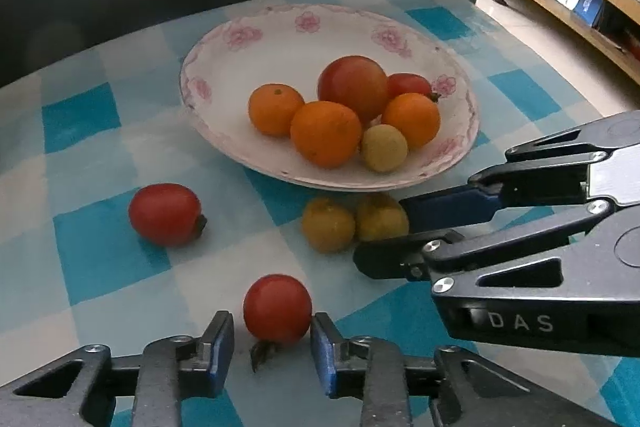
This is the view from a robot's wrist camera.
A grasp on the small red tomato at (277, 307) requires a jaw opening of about 2.6 cm.
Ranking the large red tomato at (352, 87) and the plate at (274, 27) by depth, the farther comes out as the plate.
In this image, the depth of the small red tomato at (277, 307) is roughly 14.4 cm.
